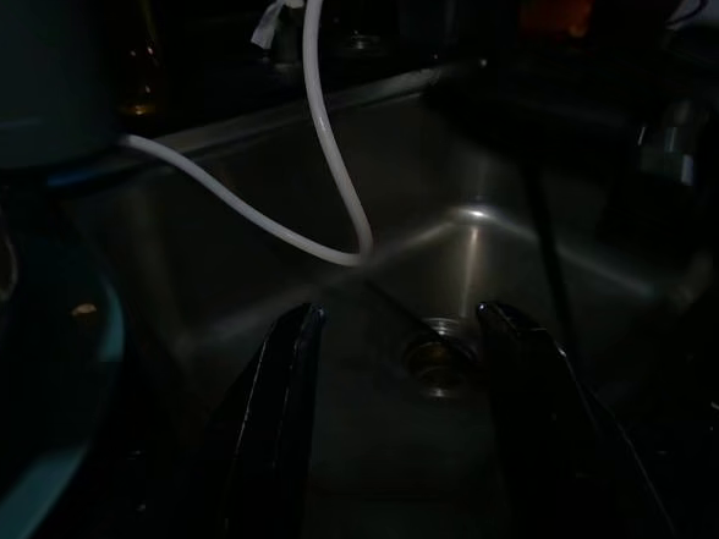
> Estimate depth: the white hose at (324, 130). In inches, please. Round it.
14
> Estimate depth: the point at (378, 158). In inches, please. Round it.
22
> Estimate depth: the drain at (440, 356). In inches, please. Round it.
21
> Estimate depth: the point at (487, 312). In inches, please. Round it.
4
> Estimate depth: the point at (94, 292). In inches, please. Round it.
7
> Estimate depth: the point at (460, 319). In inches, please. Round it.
22
